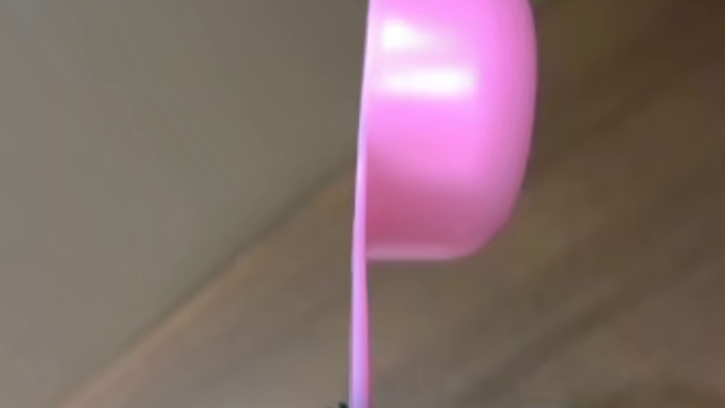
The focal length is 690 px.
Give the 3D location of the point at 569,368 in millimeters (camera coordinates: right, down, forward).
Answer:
(129, 103, 428)

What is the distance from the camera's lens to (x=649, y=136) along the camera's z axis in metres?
0.47

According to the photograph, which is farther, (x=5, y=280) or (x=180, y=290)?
(x=180, y=290)

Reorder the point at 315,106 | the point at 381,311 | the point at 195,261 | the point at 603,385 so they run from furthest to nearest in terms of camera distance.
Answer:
the point at 195,261, the point at 315,106, the point at 381,311, the point at 603,385

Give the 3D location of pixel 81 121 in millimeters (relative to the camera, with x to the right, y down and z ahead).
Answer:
(-197, -58, 480)

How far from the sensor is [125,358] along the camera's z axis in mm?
655

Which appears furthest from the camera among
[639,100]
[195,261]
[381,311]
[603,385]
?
[195,261]

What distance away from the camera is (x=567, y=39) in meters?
0.54

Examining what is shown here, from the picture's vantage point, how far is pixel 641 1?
1.698 feet

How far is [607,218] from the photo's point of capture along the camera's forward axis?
1.500 feet

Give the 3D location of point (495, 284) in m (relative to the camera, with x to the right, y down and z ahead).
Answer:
(0.093, 0.056, 0.480)

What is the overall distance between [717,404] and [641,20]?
11.14 inches

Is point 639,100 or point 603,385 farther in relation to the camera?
point 639,100

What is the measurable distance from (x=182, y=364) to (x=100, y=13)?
0.32 meters

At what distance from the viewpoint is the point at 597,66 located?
51.4 cm

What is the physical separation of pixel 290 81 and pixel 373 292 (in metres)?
0.18

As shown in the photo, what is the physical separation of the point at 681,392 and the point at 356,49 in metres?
0.33

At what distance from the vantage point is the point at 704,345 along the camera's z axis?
1.287 feet

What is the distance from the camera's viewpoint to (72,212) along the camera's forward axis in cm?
52.9

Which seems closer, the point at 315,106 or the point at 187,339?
the point at 315,106

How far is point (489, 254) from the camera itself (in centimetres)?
49.3

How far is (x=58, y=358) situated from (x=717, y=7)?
623 mm

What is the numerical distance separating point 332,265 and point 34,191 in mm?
234
